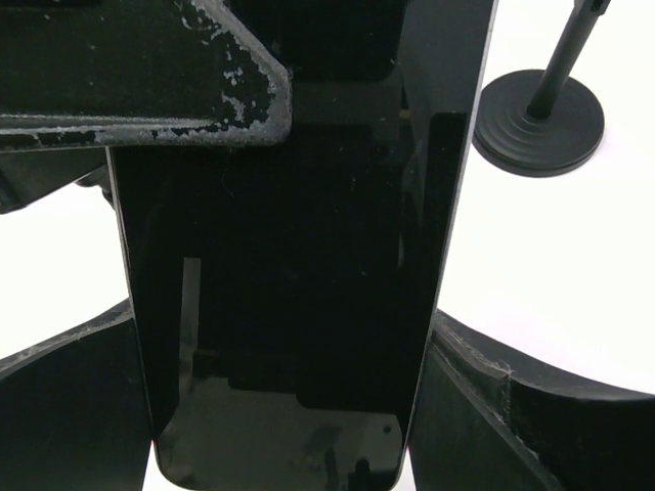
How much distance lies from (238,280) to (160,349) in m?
0.03

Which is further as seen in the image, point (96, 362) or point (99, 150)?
point (99, 150)

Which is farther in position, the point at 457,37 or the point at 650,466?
the point at 457,37

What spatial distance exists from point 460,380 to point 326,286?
3.3 centimetres

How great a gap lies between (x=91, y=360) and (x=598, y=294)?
0.37 m

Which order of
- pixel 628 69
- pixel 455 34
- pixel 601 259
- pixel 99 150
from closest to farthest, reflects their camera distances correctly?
1. pixel 455 34
2. pixel 99 150
3. pixel 601 259
4. pixel 628 69

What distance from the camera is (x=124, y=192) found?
0.288 ft

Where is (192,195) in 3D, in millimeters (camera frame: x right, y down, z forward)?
(-28, -10, 89)

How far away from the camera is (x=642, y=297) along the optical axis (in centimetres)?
35.3

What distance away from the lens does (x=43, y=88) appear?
0.221 ft

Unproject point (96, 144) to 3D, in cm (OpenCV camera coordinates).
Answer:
(-3.8, -1.7, 6.9)

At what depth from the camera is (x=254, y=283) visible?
9.6cm

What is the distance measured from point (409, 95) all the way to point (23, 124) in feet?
0.22

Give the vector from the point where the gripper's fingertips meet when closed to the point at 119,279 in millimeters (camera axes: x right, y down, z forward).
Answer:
(-181, 15, 252)

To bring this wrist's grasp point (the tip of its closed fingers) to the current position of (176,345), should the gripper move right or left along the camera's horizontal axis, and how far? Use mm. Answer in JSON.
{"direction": "left", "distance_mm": 20}

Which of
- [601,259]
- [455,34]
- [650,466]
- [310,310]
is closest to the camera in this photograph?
[650,466]

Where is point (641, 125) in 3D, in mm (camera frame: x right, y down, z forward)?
(276, -106, 412)

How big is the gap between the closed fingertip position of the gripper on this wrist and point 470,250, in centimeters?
26.9

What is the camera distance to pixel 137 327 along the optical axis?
0.332 feet

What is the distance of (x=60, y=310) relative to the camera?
0.40 m

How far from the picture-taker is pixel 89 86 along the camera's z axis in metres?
0.07

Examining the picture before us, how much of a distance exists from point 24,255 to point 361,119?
0.47 metres

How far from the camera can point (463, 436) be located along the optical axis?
0.298 feet

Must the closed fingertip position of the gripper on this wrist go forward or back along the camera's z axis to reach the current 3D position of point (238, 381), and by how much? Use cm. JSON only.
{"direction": "back", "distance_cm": 4.4}

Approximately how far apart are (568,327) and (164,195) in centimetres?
34.5

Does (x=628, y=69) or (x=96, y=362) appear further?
(x=628, y=69)

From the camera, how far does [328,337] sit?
0.10 meters
